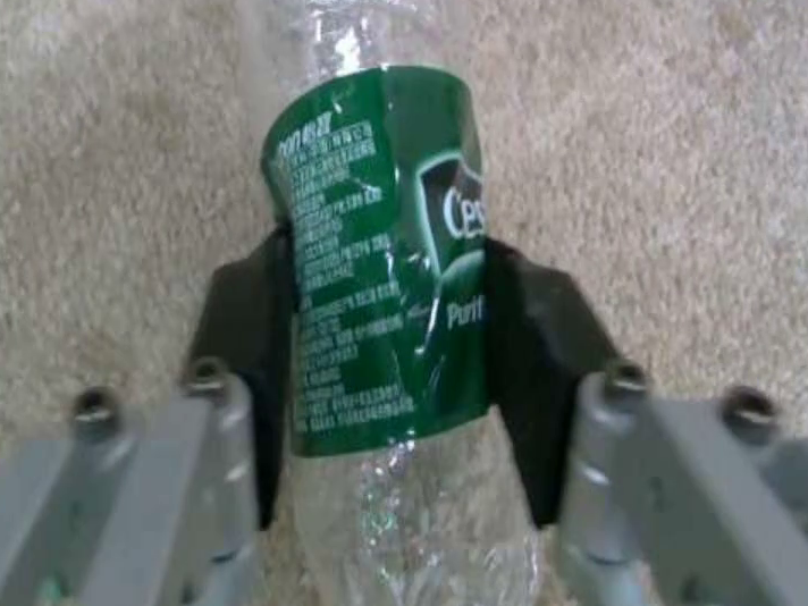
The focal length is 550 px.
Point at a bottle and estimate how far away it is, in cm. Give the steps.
Pixel: (410, 235)
Edges: (295, 255), (483, 227)
Span in the image = sqrt((483 - 295)^2 + (255 - 227)^2) = 190 px
True span ≈ 4.3 cm
Depth = focal length * true span / span in the image = 550 * 4.3 / 190 = 12.4 cm
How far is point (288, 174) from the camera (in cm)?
12.6
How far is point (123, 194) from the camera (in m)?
0.16
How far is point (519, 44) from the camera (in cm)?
18.0
